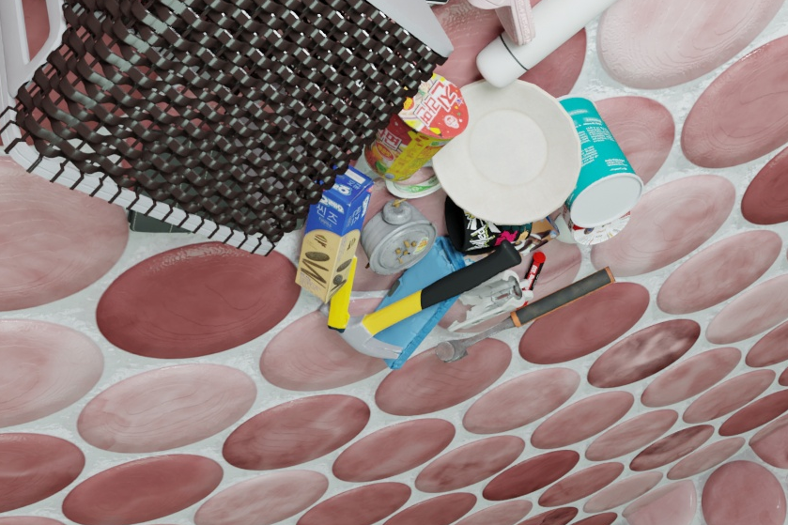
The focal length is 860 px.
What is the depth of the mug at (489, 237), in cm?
120.2
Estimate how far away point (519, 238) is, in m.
1.280
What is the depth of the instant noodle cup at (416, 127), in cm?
99.7
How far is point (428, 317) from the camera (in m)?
1.265
